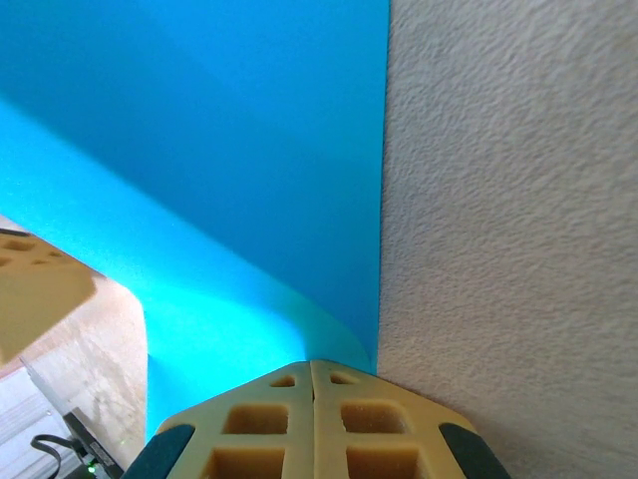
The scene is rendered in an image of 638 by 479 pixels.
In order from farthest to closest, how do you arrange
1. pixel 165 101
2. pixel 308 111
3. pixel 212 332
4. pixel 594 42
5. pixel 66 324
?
pixel 66 324 → pixel 212 332 → pixel 165 101 → pixel 308 111 → pixel 594 42

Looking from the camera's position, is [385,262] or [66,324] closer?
[385,262]

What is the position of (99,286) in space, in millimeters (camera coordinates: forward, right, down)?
(173, -97, 22)

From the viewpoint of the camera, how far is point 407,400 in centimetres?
7.2

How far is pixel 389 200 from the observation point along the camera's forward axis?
5.9 cm

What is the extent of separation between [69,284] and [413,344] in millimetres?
138

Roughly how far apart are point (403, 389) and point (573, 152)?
0.172 ft

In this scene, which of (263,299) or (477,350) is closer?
(477,350)

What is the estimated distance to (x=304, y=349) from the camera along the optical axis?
0.091 meters

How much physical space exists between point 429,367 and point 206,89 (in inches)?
2.54

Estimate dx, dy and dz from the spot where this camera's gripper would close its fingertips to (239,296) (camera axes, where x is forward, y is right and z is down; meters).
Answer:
(0.004, -0.020, -0.019)

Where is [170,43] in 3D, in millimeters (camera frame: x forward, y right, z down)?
(73, -27, -36)

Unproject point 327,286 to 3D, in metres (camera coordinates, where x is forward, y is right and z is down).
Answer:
(0.076, 0.002, 0.010)

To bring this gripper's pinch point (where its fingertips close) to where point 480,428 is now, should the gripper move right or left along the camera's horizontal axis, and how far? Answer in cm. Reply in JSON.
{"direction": "right", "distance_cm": 2.8}

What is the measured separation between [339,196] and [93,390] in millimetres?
327

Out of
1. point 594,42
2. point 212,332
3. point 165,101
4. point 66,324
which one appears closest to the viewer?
point 594,42

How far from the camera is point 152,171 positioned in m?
0.097

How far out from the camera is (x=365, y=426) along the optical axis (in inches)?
2.89

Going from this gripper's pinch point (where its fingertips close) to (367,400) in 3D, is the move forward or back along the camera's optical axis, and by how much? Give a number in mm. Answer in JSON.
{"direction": "back", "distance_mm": 22}

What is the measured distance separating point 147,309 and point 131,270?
0.016 metres

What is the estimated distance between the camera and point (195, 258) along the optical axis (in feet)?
0.337

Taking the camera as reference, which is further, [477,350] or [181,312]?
[181,312]

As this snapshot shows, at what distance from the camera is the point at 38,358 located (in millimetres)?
455

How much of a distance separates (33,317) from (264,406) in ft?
0.377

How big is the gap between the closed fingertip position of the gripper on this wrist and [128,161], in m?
0.074

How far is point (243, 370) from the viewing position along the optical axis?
0.378ft

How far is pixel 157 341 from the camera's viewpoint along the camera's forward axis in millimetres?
148
